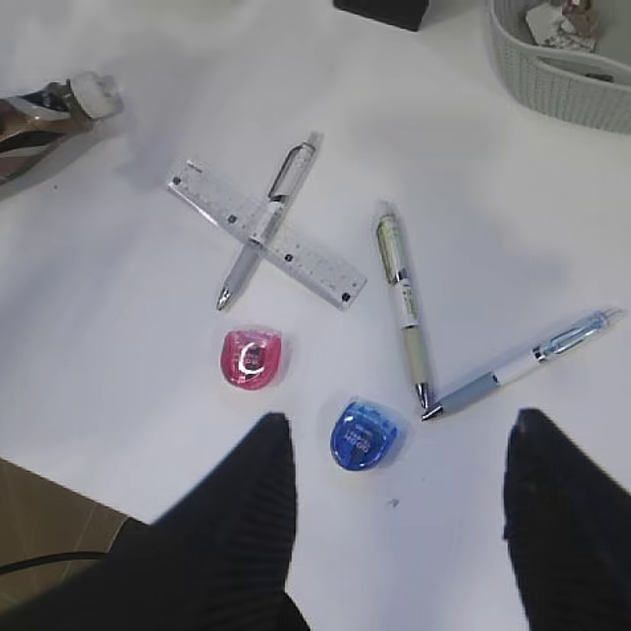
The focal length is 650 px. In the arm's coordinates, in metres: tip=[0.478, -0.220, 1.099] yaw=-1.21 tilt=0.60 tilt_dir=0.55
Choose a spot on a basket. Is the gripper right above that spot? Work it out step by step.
Basket: at (610, 98)
Where the gripper would land: (448, 408)
Offset right in the picture ~ 0.104 m
Offset up in the picture ~ 0.192 m
Picture right, in the arm's axes = (cos(yaw), sin(yaw)) = (cos(-1.21), sin(-1.21)) = (0.353, -0.936)
Picture up, in the arm's axes = (-sin(yaw), cos(yaw)) = (0.936, 0.353)
Move = offset right * picture right + offset up * picture up = 0.104 * (0.353, -0.936) + 0.192 * (0.936, 0.353) = (0.216, -0.030) m
Target = tip + move = (0.478, -0.220) + (0.216, -0.030) = (0.694, -0.250) m
Distance to move = sqrt(0.216**2 + (-0.030)**2) = 0.218 m
Lined up (within 0.02 m)? 0.218 >= 0.02, so no
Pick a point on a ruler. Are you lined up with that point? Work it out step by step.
Ruler: at (310, 264)
Where the gripper would land: (448, 408)
Offset right in the picture ~ -0.097 m
Offset up in the picture ~ 0.102 m
Picture right, in the arm's axes = (cos(yaw), sin(yaw)) = (cos(-1.21), sin(-1.21)) = (0.353, -0.936)
Picture up, in the arm's axes = (-sin(yaw), cos(yaw)) = (0.936, 0.353)
Move = offset right * picture right + offset up * picture up = -0.097 * (0.353, -0.936) + 0.102 * (0.936, 0.353) = (0.061, 0.127) m
Target = tip + move = (0.478, -0.220) + (0.061, 0.127) = (0.539, -0.093) m
Distance to move = sqrt(0.061**2 + 0.127**2) = 0.141 m
Lined up (within 0.02 m)? 0.141 >= 0.02, so no
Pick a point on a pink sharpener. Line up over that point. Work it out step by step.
Pink sharpener: at (251, 354)
Where the gripper would land: (448, 408)
Offset right in the picture ~ -0.131 m
Offset up in the picture ~ 0.037 m
Picture right, in the arm's axes = (cos(yaw), sin(yaw)) = (cos(-1.21), sin(-1.21)) = (0.353, -0.936)
Picture up, in the arm's axes = (-sin(yaw), cos(yaw)) = (0.936, 0.353)
Move = offset right * picture right + offset up * picture up = -0.131 * (0.353, -0.936) + 0.037 * (0.936, 0.353) = (-0.012, 0.136) m
Target = tip + move = (0.478, -0.220) + (-0.012, 0.136) = (0.466, -0.084) m
Distance to move = sqrt((-0.012)**2 + 0.136**2) = 0.137 m
Lined up already (within 0.02 m)? 0.137 >= 0.02, so no
